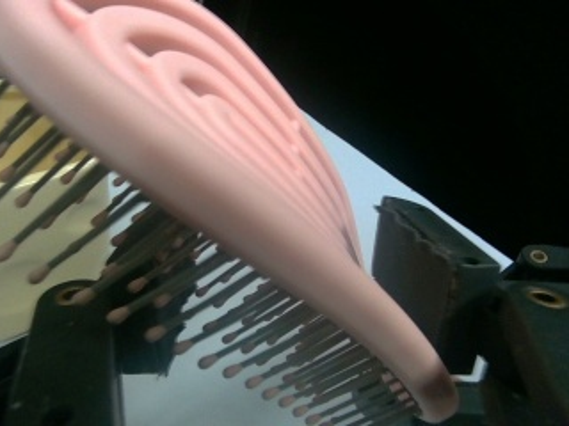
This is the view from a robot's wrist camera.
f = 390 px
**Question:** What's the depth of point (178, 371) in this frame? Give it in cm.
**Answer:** 22.1

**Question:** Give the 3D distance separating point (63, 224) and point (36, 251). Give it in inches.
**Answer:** 0.7

